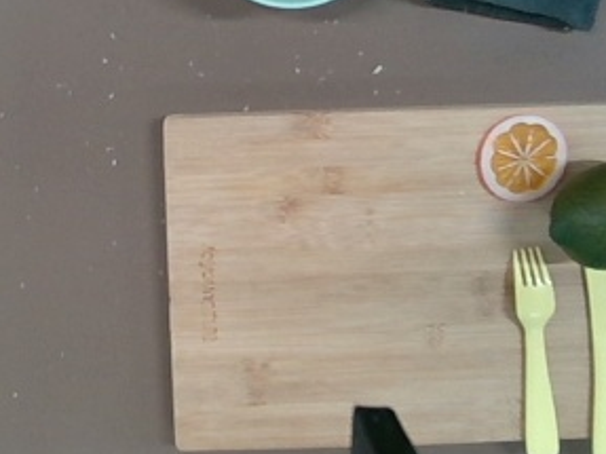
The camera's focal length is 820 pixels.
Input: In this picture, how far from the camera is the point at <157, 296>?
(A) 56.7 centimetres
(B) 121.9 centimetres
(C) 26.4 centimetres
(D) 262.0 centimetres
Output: A
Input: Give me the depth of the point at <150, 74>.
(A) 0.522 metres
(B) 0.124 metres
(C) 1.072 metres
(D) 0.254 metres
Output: A
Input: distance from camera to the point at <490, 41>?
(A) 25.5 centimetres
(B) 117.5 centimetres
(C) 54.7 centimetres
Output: C
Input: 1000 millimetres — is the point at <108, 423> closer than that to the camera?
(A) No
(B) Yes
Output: B
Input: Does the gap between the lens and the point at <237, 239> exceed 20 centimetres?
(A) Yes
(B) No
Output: A
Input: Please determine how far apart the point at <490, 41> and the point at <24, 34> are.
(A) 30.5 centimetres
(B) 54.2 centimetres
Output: A
